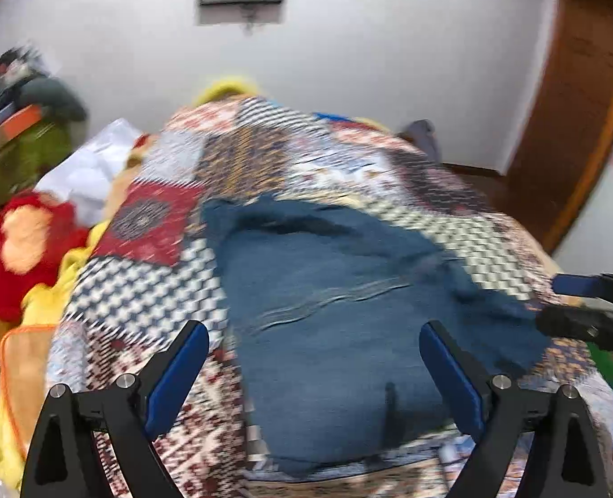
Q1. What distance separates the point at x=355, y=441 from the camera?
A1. 14.8 cm.

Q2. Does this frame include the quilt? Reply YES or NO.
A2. YES.

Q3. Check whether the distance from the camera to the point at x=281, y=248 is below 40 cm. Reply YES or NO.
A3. YES.

